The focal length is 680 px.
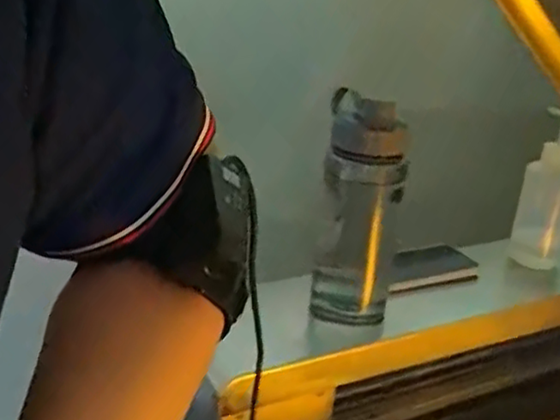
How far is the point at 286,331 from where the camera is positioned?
75.7 centimetres

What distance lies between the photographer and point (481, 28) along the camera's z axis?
25.61 inches

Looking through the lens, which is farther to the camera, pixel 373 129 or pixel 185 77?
pixel 373 129

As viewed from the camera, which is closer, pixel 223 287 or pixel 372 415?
pixel 223 287

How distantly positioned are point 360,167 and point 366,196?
3.5 centimetres

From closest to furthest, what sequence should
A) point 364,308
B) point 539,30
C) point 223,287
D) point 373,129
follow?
1. point 223,287
2. point 539,30
3. point 373,129
4. point 364,308

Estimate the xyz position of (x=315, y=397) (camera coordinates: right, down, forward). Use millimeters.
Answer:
(36, 193, 697)

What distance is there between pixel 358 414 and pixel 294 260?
0.621ft

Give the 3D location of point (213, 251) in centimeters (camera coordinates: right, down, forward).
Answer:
(-3.0, 1.9, 30.8)

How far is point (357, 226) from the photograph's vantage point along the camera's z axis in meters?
0.706

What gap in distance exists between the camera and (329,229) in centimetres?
74.1

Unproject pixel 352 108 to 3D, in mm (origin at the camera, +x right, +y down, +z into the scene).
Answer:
(75, -105, 697)

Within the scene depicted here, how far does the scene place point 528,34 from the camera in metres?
0.593

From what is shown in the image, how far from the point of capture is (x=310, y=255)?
30.36 inches

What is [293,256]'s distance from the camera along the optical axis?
31.11 inches

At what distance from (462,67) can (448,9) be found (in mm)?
66

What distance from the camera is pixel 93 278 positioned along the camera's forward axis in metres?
0.322

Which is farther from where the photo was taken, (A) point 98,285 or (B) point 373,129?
(B) point 373,129

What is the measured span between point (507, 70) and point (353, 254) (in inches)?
9.57

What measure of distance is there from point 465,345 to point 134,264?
1.751 ft

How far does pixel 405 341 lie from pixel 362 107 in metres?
0.247

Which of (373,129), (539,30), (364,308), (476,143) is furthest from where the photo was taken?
(476,143)

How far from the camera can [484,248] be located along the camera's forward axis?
0.879 metres
